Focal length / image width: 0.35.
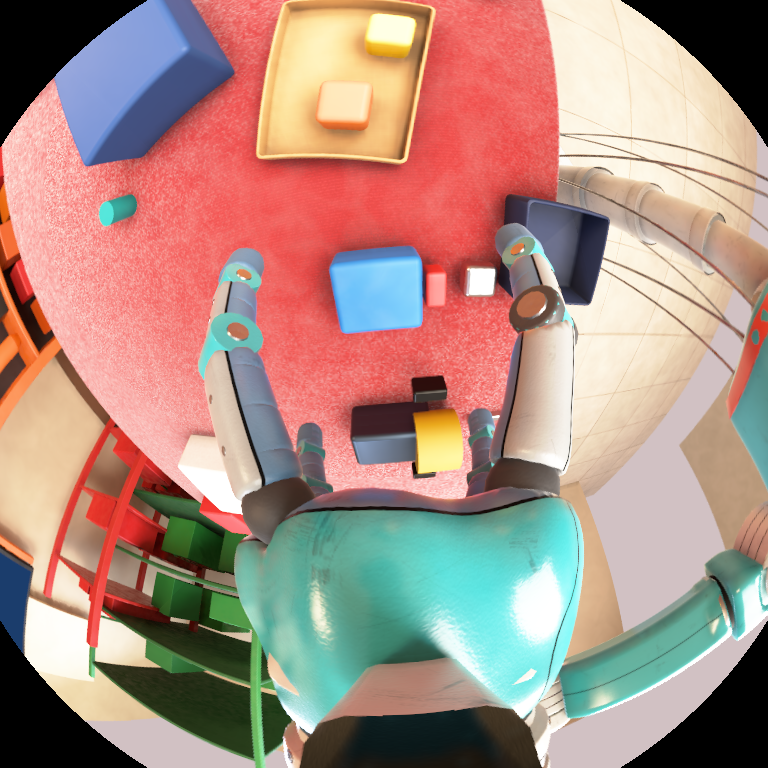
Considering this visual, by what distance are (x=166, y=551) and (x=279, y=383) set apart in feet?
6.630

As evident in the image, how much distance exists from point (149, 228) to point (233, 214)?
0.148m

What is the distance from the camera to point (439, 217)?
0.279 metres

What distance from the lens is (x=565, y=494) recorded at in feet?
9.282

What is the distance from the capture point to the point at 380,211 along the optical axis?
0.273m

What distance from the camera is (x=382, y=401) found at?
1.597 feet

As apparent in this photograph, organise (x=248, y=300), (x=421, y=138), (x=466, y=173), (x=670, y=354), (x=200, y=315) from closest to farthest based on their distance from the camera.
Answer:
(x=248, y=300)
(x=421, y=138)
(x=466, y=173)
(x=200, y=315)
(x=670, y=354)

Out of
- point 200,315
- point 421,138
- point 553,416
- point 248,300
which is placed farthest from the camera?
point 200,315

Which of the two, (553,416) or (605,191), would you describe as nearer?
(553,416)

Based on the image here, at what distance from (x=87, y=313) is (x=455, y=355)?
2.389ft

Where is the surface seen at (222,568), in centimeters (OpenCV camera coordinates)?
(-103.8, 118.6, 124.5)

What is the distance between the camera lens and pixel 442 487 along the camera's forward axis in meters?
0.747

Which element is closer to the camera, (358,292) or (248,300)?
(248,300)

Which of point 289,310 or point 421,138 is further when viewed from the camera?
point 289,310

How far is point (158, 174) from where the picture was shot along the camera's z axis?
18.9 cm

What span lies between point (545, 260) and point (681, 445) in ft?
21.572

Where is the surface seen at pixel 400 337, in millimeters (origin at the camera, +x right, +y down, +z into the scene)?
(24, -69, 396)

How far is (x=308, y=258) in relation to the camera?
0.308 meters

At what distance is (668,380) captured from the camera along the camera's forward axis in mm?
1667

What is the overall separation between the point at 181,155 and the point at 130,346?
0.370m

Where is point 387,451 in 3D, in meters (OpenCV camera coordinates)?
(0.006, 0.116, 0.456)

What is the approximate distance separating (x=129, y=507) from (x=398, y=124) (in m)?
2.189

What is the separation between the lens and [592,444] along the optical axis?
226.0cm
